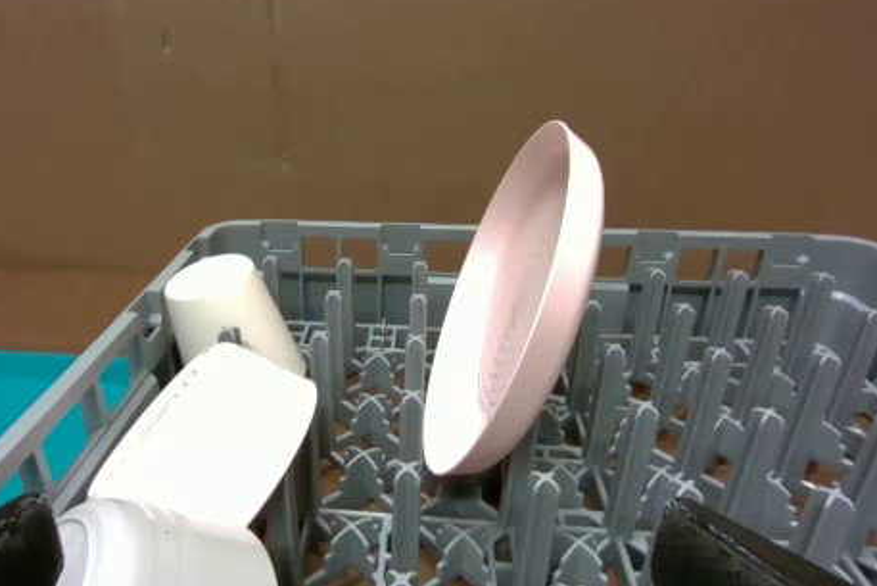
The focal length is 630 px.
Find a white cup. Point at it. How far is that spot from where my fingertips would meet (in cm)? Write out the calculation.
Where the fingertips would meet: at (352, 530), depth ≈ 9.5 cm
White cup: at (215, 293), depth ≈ 36.6 cm
Forward = object depth − fingertip depth = 36.6 − 9.5 = 27.1 cm
Right of the fingertips ≈ -8.1 cm
Down from the fingertips ≈ -4.0 cm
Distance = √(forward² + right² + down²) = √(27.1² + (-8.1)² + (-4.0)²) = 28.6 cm
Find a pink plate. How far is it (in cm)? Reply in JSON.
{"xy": [515, 314], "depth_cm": 34.6}
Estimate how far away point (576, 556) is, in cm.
27.8
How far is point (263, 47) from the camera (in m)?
0.555
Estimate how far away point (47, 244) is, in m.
0.681
